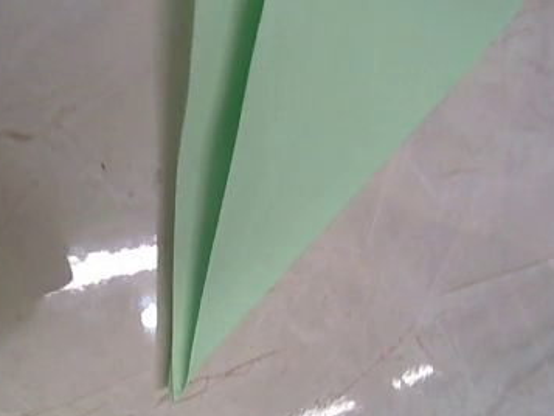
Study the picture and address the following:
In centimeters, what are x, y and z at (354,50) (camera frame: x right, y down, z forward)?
(1.7, -3.6, 14.1)

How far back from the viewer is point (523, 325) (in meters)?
0.229

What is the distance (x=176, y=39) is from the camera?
0.112m

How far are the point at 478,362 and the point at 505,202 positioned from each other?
0.190ft

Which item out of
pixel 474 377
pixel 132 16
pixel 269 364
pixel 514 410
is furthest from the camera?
pixel 514 410

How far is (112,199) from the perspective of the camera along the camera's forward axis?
11.3 cm

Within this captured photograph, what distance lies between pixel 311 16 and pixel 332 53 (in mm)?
10

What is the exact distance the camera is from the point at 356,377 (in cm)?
17.5

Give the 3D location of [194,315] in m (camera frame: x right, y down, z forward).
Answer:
(-0.018, 0.024, 0.132)

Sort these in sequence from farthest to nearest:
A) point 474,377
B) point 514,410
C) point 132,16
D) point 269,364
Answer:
point 514,410 > point 474,377 > point 269,364 > point 132,16

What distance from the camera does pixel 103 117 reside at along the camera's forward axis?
0.353 feet

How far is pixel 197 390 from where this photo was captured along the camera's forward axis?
0.455 feet

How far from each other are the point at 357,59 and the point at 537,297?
0.134m

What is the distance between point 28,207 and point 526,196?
16.1 cm

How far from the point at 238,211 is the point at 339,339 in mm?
54

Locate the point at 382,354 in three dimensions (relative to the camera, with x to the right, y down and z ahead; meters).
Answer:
(0.030, 0.043, 0.180)

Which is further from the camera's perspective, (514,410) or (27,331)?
(514,410)

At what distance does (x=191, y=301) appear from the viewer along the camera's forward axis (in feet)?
0.429

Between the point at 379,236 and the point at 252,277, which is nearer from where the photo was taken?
the point at 252,277

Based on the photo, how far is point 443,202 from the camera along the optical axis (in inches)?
7.02

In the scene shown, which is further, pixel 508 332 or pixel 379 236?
pixel 508 332

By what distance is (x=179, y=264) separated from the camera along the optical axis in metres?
0.126

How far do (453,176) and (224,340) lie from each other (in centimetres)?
8.3
